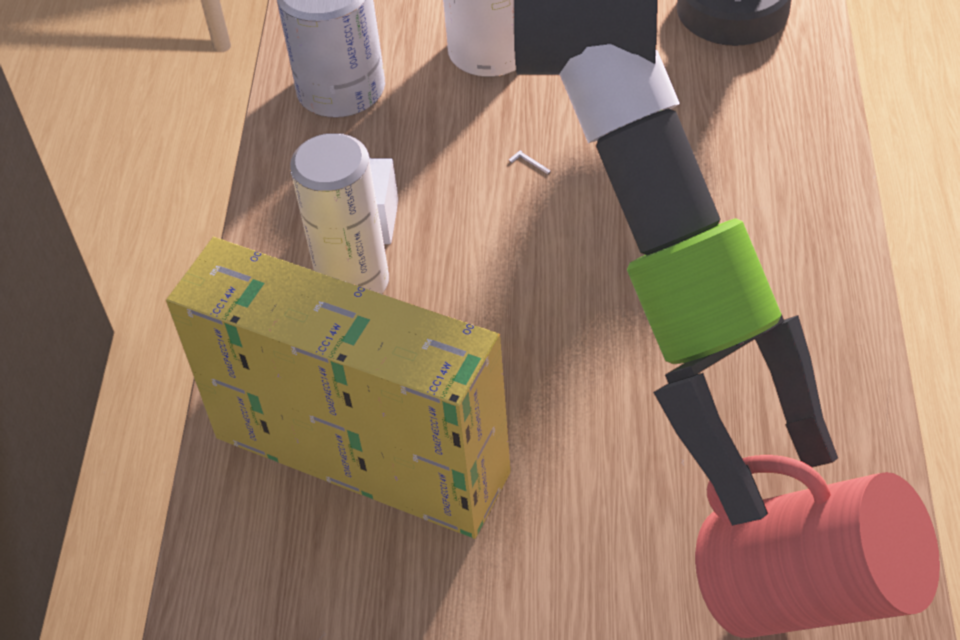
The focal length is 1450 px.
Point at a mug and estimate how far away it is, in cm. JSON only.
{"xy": [818, 554], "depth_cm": 79.2}
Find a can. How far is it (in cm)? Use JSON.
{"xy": [340, 210], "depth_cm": 97.4}
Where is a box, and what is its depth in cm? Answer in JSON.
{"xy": [347, 383], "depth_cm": 85.5}
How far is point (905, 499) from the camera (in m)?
0.81
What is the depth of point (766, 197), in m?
1.10
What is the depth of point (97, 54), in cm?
224.1
